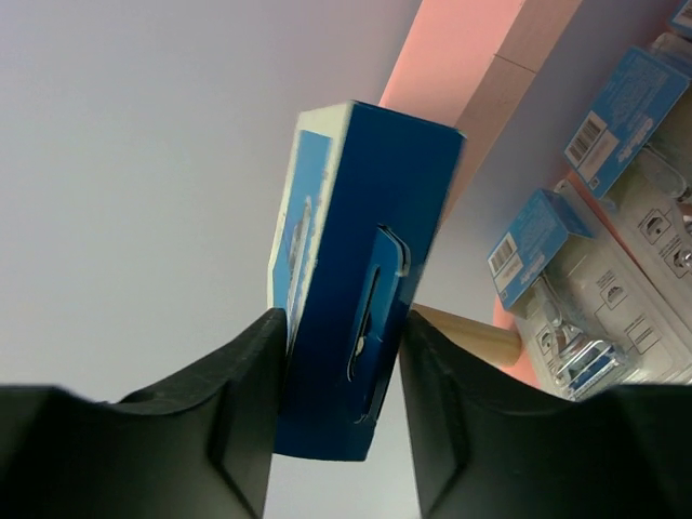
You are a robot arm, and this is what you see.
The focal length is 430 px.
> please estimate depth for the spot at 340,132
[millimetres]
roughly 112 millimetres
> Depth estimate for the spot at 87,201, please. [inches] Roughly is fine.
roughly 15 inches
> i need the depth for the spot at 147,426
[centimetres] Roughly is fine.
roughly 5 centimetres
